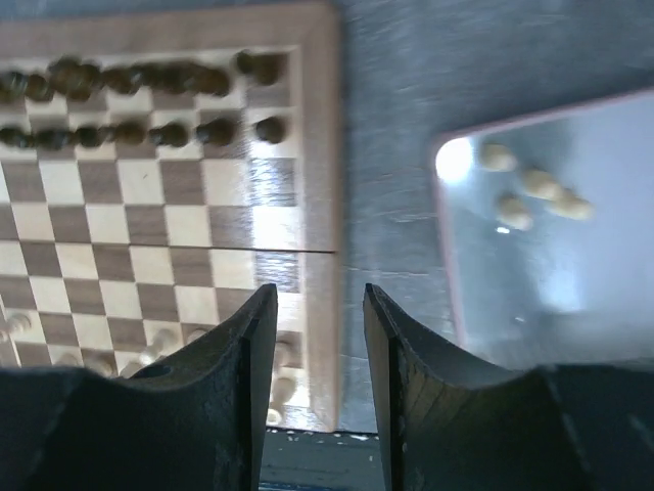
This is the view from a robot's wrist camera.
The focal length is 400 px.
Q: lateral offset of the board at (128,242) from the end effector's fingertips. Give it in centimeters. 13.5 cm to the left, approximately.
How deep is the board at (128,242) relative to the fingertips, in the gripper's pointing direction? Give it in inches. It's 3.9 in.
